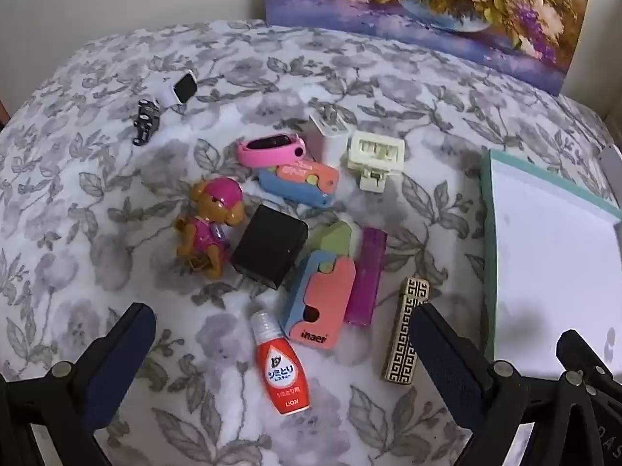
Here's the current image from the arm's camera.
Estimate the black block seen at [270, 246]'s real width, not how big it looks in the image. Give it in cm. 4.2
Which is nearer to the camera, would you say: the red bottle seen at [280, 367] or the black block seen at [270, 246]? red bottle
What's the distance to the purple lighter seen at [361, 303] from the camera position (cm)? 20.6
